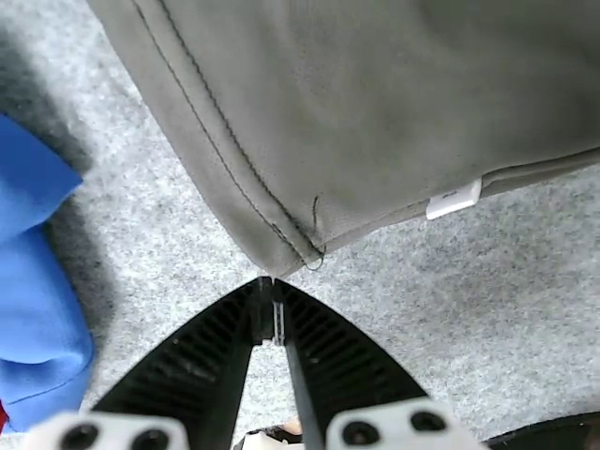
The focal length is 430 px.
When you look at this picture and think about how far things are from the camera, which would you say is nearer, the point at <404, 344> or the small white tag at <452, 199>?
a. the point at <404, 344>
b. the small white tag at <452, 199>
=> b.
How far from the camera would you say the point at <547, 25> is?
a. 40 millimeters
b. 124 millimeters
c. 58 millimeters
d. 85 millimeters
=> b.
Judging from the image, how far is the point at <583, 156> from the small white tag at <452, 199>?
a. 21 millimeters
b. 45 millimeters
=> b.
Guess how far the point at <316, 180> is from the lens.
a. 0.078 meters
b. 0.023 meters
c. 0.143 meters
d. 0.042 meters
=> c.
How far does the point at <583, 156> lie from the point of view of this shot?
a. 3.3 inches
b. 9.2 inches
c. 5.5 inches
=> c.
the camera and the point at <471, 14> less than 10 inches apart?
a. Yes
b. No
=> a.
